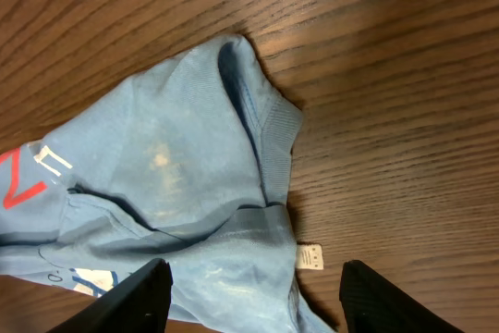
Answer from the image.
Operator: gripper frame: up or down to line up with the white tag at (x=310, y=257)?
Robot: down
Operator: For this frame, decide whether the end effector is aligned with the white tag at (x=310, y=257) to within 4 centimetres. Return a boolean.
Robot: False
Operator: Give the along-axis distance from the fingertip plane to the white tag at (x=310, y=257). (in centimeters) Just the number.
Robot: 10.0
